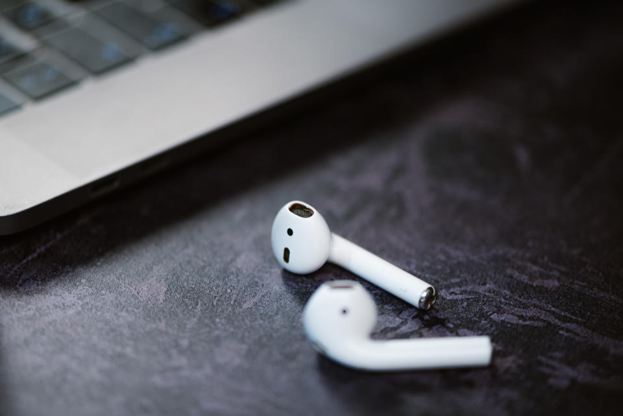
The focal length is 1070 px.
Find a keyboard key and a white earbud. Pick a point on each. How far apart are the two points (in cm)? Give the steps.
Keyboard key: pixel (89, 50), depth ≈ 28.7 cm
White earbud: pixel (355, 324), depth ≈ 21.7 cm
Gap across the image ≈ 9.5 cm
Depth gap = 28.7 − 21.7 = 7.0 cm
Distance = √(gap across the image² + depth gap²) = √(9.5² + 7.0²) = 11.8 cm
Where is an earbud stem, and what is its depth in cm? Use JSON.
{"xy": [418, 353], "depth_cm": 21.8}
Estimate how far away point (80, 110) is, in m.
0.270
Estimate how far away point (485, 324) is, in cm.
23.5
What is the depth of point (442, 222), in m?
0.267
